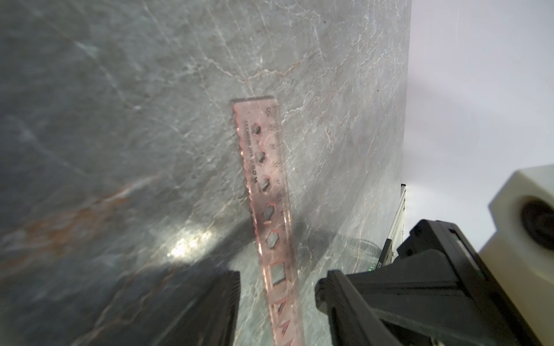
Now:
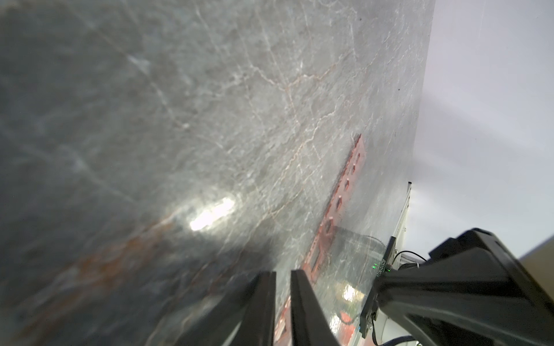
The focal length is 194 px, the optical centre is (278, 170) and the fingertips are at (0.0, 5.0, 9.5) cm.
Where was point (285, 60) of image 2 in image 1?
[242, 55]
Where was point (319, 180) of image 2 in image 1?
[291, 172]
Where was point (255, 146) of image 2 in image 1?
[214, 132]
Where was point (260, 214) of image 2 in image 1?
[225, 199]
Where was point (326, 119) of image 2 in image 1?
[294, 113]
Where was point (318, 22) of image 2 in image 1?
[277, 22]
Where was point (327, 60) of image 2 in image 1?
[290, 57]
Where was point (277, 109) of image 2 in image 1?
[237, 99]
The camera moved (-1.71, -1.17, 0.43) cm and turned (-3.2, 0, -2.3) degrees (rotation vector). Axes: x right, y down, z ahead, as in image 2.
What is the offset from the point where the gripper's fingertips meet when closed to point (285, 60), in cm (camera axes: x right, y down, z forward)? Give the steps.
Match in image 1: (242, 55)
Lens distortion: small
Corrected for the turn = (242, 55) rotated by (3.2, 0, 2.3) degrees = (246, 38)
Disparity in x = 246 - 285 = -39 px
Pixels from centre = 246 - 278 = -32 px
Depth = (focal length * move right - pixels from centre * move ahead) / disparity = (194 * (-1.71) - (-32) * 0.43) / (-39) = (-331.74 - (-13.76)) / (-39) = -317.98 / (-39) = 8.2 cm
Right of the camera: about 0.3 cm
Down from the camera: about -4.3 cm
From the fingertips = (right, down, depth) - fingertips = (0.3, -4.3, 8.2) - (0.0, 5.0, 9.5) = (0.3, -9.3, -1.3) cm
Between the fingers? no
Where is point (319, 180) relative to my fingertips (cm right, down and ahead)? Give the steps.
Match in image 1: (291, 172)
Lens distortion: small
Corrected for the turn = (291, 172) rotated by (3.2, 0, 2.3) degrees = (291, 162)
Disparity in x = 291 - 319 = -28 px
Pixels from centre = 291 - 278 = 13 px
Depth = (focal length * move right - pixels from centre * move ahead) / disparity = (194 * (-1.71) - 13 * 0.43) / (-28) = (-331.74 - 5.59) / (-28) = -337.33 / (-28) = 12.0 cm
Right of the camera = (x - centre x) * depth / focal length = (319 - 278) * 12.0 / 194 = 2.5 cm
Down from the camera = (y - centre y) * depth / focal length = (180 - 170) * 12.0 / 194 = 0.6 cm
From the fingertips = (right, down, depth) - fingertips = (2.5, 0.6, 12.0) - (0.0, 5.0, 9.5) = (2.5, -4.4, 2.5) cm
Between the fingers? no
